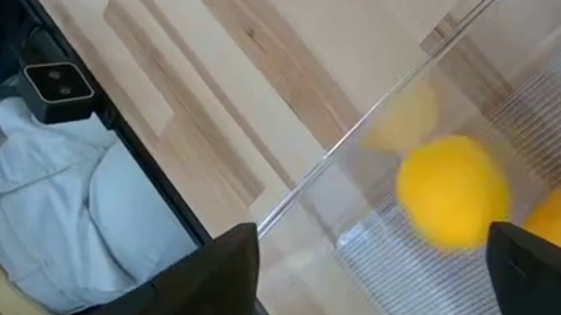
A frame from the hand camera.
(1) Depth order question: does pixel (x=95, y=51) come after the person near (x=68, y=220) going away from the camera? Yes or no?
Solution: no
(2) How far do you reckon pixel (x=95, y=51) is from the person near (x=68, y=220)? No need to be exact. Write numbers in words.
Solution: thirty-three centimetres
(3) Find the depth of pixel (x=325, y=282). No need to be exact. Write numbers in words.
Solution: thirty centimetres
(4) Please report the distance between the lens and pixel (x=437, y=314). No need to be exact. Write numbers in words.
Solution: twenty-five centimetres
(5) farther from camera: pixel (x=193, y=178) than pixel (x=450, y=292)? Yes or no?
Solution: yes
